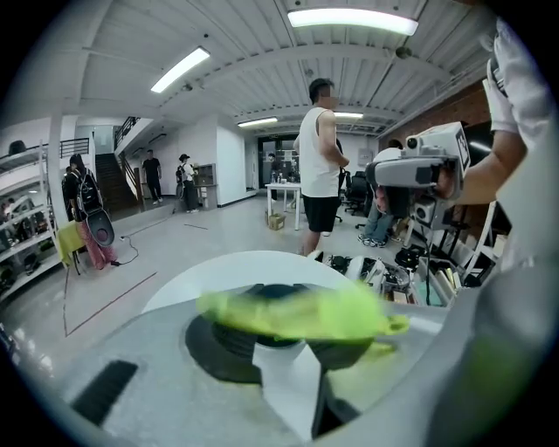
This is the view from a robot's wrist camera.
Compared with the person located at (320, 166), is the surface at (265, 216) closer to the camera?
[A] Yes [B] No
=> B
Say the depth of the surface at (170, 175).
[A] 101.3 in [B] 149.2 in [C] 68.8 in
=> B
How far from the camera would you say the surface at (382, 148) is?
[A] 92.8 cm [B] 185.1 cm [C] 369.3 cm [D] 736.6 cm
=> C
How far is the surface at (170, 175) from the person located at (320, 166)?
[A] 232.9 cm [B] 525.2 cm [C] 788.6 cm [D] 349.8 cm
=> B
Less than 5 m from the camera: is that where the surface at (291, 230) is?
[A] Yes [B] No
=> A
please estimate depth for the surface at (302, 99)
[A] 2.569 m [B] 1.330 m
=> A
